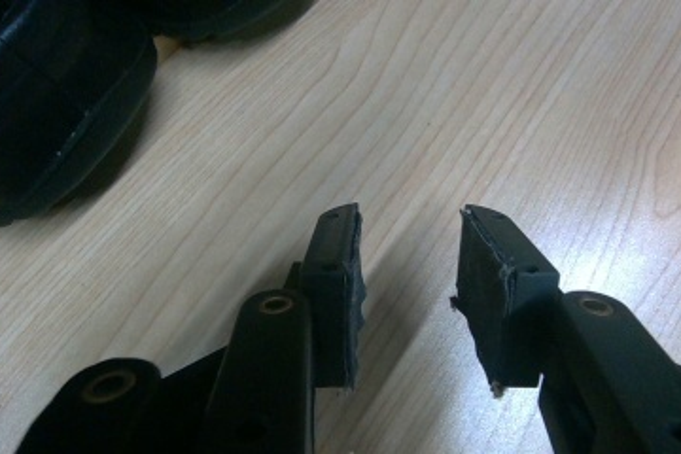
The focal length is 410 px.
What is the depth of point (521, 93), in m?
0.154
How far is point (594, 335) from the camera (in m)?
0.063
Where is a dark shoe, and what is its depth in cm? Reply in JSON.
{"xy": [188, 19], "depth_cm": 13.0}
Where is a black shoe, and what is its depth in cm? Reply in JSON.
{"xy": [61, 52], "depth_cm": 10.1}
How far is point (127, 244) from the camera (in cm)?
13.3
